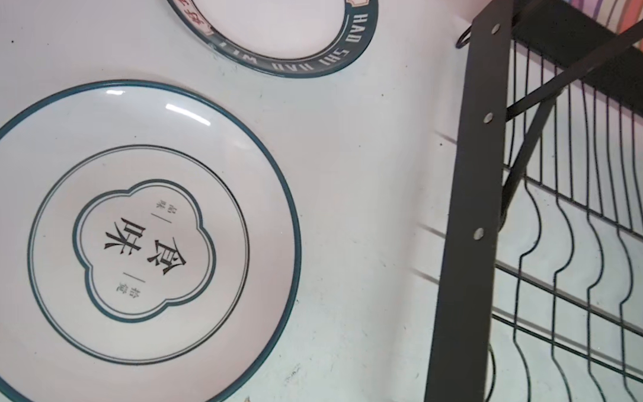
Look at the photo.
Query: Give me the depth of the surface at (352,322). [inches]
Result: About 11.3 in from the camera.
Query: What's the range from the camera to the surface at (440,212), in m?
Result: That's 0.351 m.
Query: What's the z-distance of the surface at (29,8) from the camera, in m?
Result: 0.260 m or so.
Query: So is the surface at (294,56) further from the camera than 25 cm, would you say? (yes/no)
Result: Yes
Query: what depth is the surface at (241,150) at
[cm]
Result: About 27.9 cm from the camera.
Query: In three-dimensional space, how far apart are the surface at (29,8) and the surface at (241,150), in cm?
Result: Roughly 17.8 cm in a straight line.
